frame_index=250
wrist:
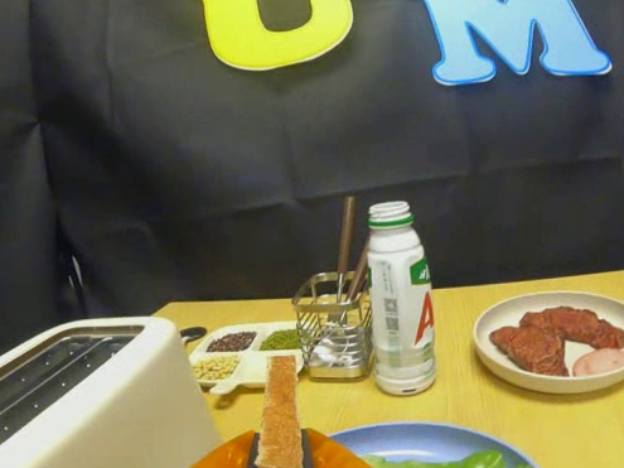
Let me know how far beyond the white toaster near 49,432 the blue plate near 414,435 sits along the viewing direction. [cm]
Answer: 13.9 cm
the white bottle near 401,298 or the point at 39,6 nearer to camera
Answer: the white bottle near 401,298
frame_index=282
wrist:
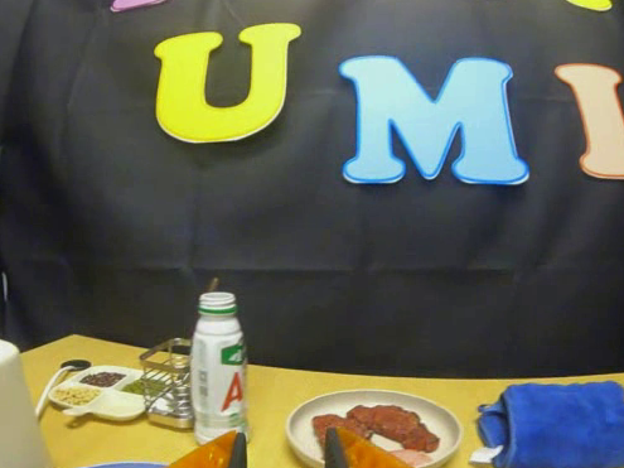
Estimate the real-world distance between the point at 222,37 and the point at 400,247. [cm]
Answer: 64.2 cm
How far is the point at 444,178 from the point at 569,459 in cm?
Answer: 55.7 cm
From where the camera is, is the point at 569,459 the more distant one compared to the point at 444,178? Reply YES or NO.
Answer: NO
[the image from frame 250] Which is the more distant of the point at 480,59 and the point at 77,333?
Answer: the point at 480,59
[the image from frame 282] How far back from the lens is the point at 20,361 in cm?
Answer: 26.4 cm
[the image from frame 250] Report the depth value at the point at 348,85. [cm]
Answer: 65.7 cm
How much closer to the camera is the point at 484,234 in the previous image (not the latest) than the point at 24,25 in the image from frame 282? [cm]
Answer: 14.9 cm
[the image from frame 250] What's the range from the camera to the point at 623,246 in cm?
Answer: 58.5 cm
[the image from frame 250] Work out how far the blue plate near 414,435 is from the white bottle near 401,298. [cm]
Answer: 12.9 cm
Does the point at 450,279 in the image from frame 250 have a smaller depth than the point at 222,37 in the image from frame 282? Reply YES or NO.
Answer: YES
